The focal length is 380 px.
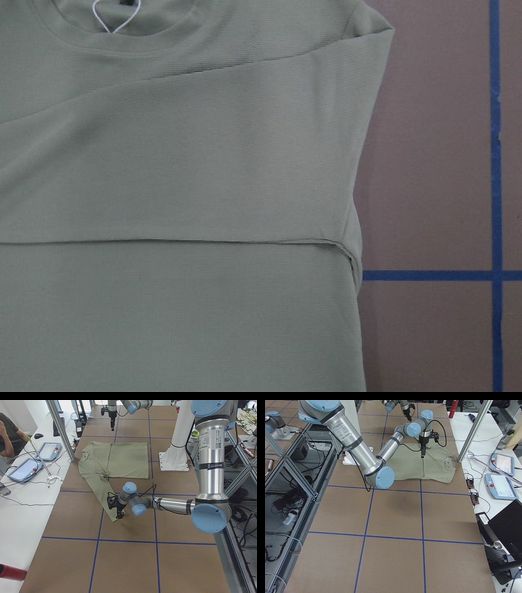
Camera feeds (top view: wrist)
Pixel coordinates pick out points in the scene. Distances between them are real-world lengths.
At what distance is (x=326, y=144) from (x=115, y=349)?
284 mm

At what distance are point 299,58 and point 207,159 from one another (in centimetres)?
13.6

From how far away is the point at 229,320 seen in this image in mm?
362

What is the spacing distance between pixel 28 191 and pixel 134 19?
200 mm

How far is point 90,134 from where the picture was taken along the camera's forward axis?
37.2cm

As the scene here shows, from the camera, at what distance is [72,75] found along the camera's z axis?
1.237ft

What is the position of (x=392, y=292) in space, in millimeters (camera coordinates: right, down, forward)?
(126, 95, 365)

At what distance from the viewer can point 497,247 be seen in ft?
1.202

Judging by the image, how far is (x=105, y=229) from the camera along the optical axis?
365 millimetres

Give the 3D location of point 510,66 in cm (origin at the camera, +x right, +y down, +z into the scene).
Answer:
(24.7, -12.8, 37.4)

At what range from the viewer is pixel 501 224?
36.7 centimetres

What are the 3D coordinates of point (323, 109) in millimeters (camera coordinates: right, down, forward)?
(61, -85, 373)

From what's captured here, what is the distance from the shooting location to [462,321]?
1.192 feet

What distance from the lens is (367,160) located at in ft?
1.221

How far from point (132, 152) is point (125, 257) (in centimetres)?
10.3

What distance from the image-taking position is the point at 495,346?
0.362 meters

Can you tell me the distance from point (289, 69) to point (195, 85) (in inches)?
3.70

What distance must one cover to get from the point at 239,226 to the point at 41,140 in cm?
21.3
